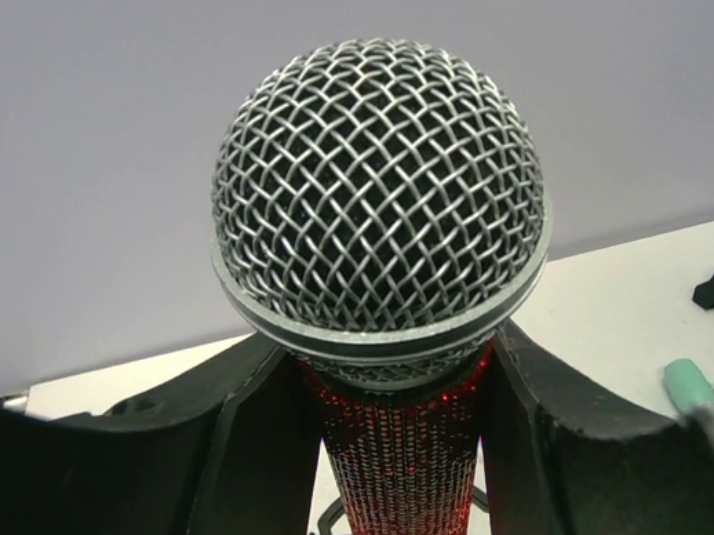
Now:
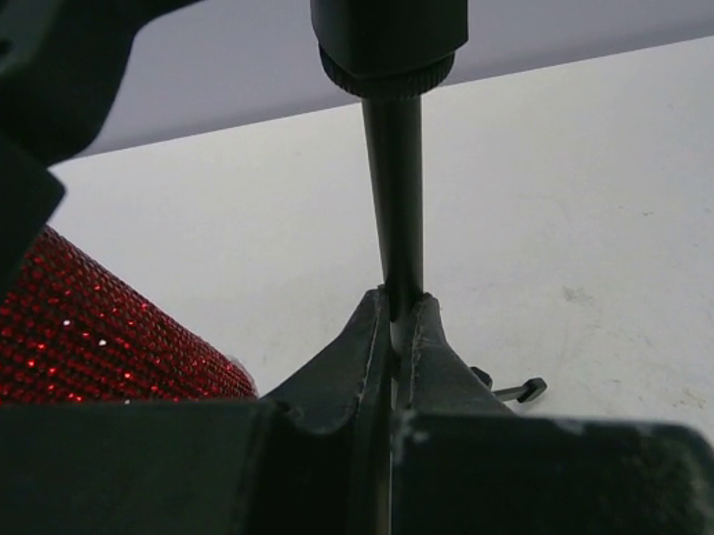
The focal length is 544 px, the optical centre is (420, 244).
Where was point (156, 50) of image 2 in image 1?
[203, 284]
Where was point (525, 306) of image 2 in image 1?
hidden
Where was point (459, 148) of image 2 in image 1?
hidden
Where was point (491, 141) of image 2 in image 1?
hidden
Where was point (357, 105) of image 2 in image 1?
hidden
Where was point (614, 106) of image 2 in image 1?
[515, 310]
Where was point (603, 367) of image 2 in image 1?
hidden
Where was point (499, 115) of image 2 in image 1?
hidden
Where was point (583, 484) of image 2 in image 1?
on the gripper
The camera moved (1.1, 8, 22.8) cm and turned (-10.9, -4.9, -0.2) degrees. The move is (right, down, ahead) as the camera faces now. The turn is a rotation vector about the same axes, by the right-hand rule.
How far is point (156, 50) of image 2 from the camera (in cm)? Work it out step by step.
Same point in image 1: (203, 284)
Lens distortion: small
Corrected for the turn = (203, 284) rotated by (10.9, 4.9, 0.2) degrees = (255, 180)
Shift in y = 180 - 50 = 130 px
Pixels from centre = 180 - 244 = -64 px
Depth = (focal length * move down - pixels from centre * move ahead) / shift = (544 * 8 - (-64) * 22.8) / 130 = (4352 - (-1459.2)) / 130 = 5811.2 / 130 = 44.7 cm
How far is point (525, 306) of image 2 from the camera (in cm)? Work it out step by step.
Same point in image 1: hidden, so can't triangulate
Estimated depth: about 38.0 cm
